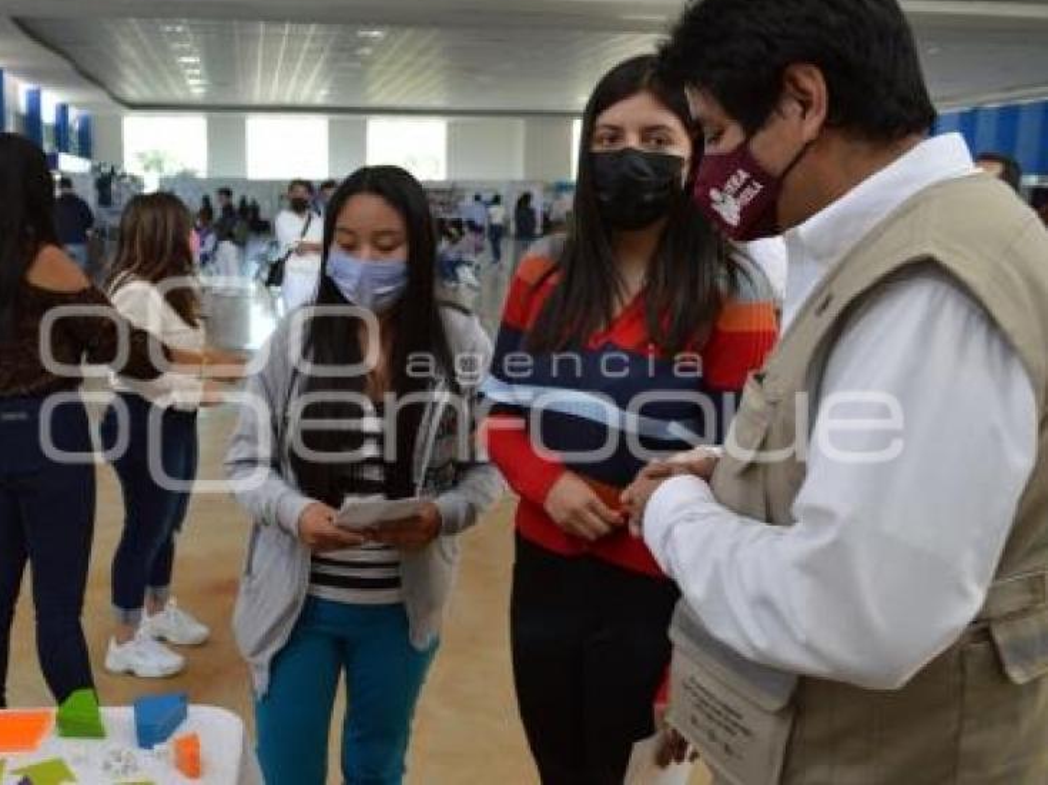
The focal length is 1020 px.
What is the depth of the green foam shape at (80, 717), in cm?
132.6
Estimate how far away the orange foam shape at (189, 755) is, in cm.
128.2
